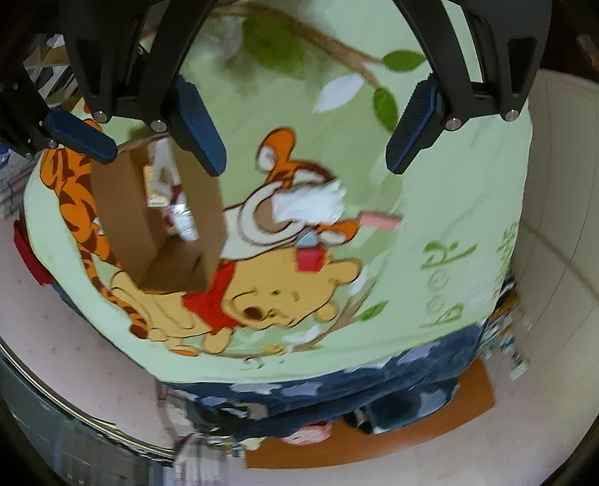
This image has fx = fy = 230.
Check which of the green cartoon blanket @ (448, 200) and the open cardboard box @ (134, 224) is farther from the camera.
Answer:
green cartoon blanket
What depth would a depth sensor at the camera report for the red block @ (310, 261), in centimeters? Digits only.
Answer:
46.3
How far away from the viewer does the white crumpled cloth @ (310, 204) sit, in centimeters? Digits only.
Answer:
39.2
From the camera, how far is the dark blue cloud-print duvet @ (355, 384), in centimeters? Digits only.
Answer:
92.1
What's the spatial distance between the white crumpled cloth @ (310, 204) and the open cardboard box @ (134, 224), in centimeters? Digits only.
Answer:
31.3
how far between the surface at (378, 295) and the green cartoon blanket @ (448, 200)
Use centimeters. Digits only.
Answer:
30.5
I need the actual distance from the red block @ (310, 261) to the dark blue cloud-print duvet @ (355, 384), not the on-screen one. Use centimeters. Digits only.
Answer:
83.6
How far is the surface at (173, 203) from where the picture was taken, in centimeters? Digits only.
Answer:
35.0
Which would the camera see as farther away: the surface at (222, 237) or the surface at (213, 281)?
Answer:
surface at (213, 281)
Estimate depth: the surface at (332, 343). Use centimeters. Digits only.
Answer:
68.0
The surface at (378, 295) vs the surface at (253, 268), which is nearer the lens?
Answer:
surface at (253, 268)
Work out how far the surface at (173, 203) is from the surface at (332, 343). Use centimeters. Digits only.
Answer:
60.7
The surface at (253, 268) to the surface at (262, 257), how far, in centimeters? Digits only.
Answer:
3.5
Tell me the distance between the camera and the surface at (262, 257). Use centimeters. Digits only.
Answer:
48.3
